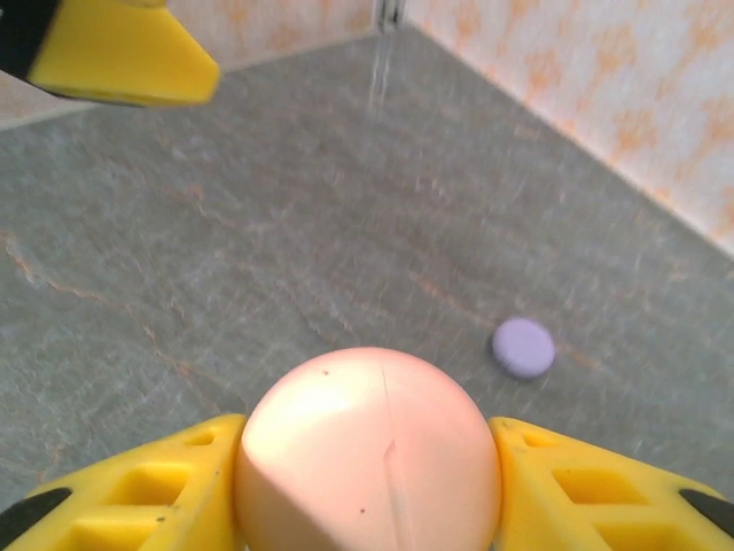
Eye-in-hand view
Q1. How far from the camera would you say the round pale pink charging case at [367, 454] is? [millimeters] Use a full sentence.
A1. The camera sees the round pale pink charging case at [367, 454] at a depth of 74 millimeters.

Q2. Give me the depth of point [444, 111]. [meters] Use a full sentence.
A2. The z-distance from the camera to point [444, 111] is 0.560 meters.

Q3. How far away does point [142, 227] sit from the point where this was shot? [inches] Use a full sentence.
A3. The depth of point [142, 227] is 15.5 inches.

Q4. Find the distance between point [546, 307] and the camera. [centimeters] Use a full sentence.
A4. The camera is separated from point [546, 307] by 40.2 centimeters.

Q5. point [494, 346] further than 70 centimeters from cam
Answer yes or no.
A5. No

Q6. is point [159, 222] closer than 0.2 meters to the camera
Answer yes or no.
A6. No

